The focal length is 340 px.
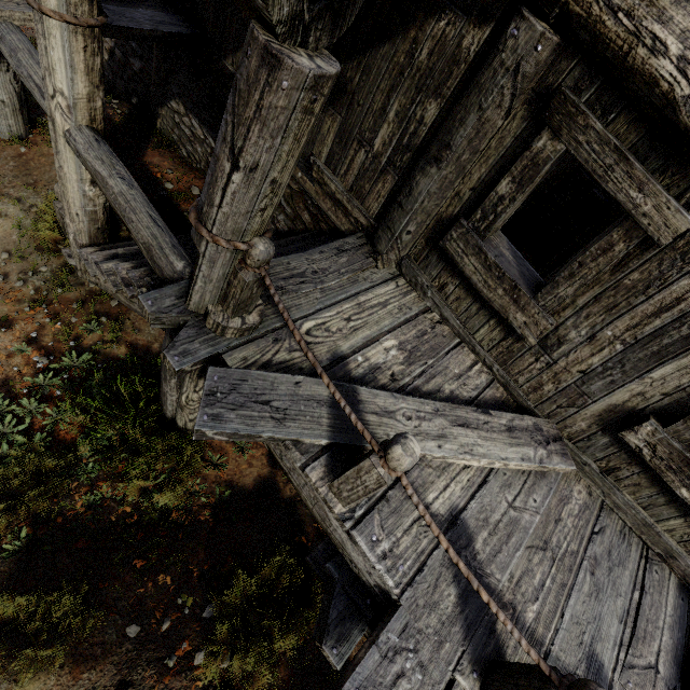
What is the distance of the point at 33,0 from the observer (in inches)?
97.5

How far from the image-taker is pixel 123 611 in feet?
10.00

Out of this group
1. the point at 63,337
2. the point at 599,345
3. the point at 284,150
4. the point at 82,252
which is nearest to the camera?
the point at 284,150

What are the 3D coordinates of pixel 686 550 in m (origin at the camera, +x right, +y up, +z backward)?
(3.17, -1.91, -3.21)

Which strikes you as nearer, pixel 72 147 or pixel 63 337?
pixel 72 147

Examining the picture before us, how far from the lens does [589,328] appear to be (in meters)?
3.05

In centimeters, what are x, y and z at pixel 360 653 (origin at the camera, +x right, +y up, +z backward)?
(9, -186, -208)

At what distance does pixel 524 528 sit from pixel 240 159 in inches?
133

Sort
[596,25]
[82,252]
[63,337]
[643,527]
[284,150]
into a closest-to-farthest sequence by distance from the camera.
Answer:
[284,150]
[596,25]
[643,527]
[82,252]
[63,337]

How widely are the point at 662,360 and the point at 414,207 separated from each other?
8.19 feet

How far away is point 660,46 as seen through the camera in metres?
2.15

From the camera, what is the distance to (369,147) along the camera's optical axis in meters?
3.70

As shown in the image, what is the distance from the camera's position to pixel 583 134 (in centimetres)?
257

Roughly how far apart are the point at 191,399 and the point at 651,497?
4506 millimetres

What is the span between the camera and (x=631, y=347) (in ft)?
9.47

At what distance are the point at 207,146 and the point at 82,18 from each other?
2998 millimetres

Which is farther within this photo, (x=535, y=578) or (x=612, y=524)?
(x=612, y=524)

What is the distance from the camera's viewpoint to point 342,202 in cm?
409

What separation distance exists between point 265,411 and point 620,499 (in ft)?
11.5

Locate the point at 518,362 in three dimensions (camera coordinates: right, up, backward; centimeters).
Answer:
(178, -18, -354)

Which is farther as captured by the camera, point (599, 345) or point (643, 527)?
point (643, 527)

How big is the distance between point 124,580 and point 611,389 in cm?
482

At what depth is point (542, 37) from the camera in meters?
2.49
